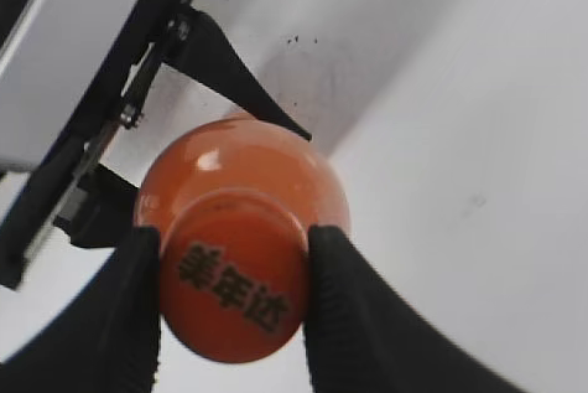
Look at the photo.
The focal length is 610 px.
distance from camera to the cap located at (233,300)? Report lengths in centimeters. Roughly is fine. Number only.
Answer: 11
